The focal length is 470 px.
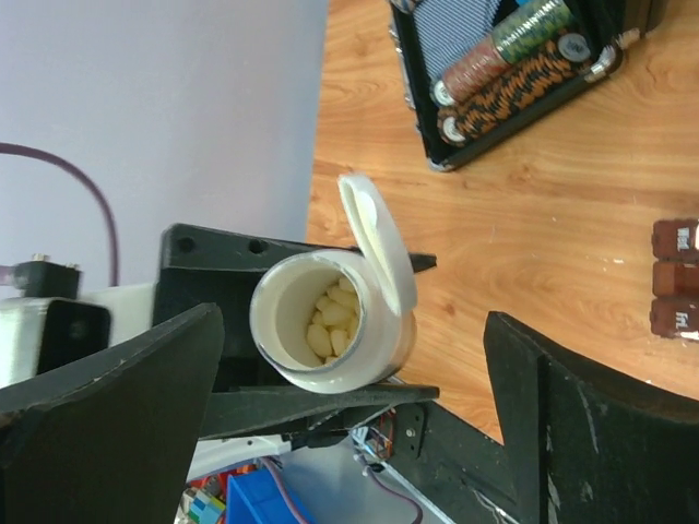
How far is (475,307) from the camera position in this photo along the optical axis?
0.504 meters

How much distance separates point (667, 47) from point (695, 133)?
0.236 feet

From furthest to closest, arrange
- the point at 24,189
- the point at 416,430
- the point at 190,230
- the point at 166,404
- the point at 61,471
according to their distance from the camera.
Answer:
the point at 24,189 > the point at 416,430 > the point at 190,230 > the point at 166,404 > the point at 61,471

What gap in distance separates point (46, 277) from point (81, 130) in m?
0.535

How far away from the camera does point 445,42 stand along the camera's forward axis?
49.7cm

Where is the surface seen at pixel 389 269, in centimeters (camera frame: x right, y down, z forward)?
(1.2, 0.2, 14.3)

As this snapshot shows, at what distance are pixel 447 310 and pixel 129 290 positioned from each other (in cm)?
38.1

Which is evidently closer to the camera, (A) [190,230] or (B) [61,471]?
(B) [61,471]

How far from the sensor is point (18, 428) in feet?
0.221

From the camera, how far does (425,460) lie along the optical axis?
1.861 feet

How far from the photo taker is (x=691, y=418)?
58mm

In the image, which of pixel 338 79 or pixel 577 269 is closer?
pixel 577 269

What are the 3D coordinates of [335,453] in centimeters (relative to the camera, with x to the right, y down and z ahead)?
(-2.0, 29.9, 73.3)

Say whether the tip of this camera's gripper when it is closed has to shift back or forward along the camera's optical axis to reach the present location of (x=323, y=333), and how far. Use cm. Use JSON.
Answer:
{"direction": "forward", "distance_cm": 2.1}

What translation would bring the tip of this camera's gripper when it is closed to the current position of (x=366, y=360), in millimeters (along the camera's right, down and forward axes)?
(5, 15, 2)

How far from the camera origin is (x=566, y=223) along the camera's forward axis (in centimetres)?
41.6

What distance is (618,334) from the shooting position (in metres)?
0.378

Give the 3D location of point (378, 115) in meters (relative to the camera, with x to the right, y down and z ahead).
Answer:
(0.040, -0.200, 0.636)

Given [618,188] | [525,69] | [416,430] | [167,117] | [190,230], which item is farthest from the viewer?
[167,117]

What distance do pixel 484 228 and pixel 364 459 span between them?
382mm

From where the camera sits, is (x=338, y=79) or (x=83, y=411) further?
(x=338, y=79)

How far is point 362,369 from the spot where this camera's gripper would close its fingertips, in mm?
19

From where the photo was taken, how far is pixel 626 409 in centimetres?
6.5

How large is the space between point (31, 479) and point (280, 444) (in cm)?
50.8

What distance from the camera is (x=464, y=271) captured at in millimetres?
515

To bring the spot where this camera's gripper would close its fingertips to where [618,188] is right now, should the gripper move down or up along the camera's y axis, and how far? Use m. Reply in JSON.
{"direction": "up", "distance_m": 0.078}

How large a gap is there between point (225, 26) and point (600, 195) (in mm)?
595
